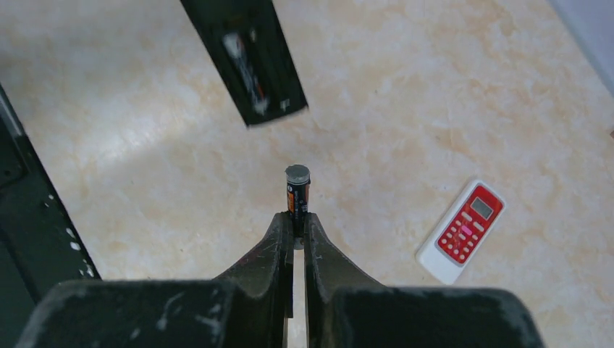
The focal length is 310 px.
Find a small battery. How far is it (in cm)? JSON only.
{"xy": [297, 172], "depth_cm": 13.2}
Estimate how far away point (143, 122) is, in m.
0.377
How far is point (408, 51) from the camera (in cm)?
42.3
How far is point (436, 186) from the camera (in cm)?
40.1
